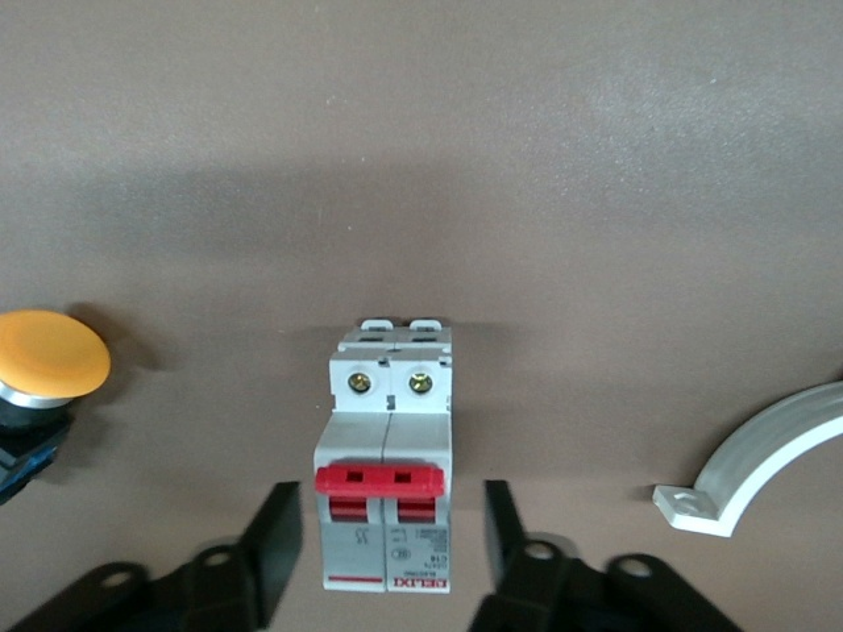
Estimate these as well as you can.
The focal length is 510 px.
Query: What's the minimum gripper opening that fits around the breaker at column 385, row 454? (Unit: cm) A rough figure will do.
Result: The real width of the breaker at column 385, row 454 is roughly 4 cm.
